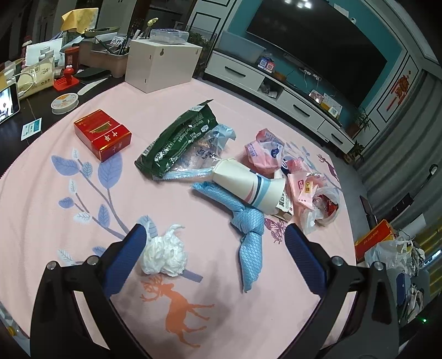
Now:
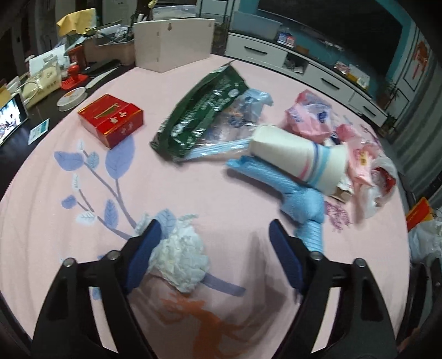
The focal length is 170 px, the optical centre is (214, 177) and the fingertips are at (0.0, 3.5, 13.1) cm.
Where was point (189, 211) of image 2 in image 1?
[164, 218]
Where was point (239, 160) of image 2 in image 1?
[202, 184]
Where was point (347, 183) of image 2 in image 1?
[289, 206]
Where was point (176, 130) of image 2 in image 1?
[158, 156]
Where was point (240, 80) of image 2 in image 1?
[212, 117]
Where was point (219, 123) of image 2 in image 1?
[191, 152]
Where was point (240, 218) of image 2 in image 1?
[201, 227]
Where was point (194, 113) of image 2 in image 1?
[173, 144]
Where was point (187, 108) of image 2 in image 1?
[168, 139]
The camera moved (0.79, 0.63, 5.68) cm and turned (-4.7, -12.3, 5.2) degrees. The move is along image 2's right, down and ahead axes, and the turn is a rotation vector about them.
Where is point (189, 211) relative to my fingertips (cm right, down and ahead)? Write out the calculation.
Same point in image 1: (164, 218)
Lens distortion: too large to triangulate
Depth ~ 14.3 cm
Right of the camera = (x - centre x) * depth / focal length = (189 - 214) * 14.3 / 170 = -2.1 cm
Down from the camera = (y - centre y) * depth / focal length = (211 - 177) * 14.3 / 170 = 2.9 cm
From the fingertips = (right, down, depth) - fingertips = (-2.1, 2.9, 14.3) - (0.0, 3.5, 13.1) = (-2.1, -0.6, 1.2) cm
Between the fingers? maybe
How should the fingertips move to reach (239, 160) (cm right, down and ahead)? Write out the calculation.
Same point in image 1: (202, 184)
Lens distortion: small
With the camera's turn undone = (202, 184) rotated by (4.7, 12.3, -5.2) degrees = (239, 169)
Disparity in y = 169 - 160 = 9 px, too small to triangulate
Depth ~ 16.3 cm
Right of the camera = (x - centre x) * depth / focal length = (239 - 214) * 16.3 / 170 = 2.4 cm
Down from the camera = (y - centre y) * depth / focal length = (160 - 177) * 16.3 / 170 = -1.6 cm
From the fingertips = (right, down, depth) - fingertips = (2.4, -1.6, 16.3) - (0.0, 3.5, 13.1) = (2.4, -5.1, 3.2) cm
Between the fingers? no
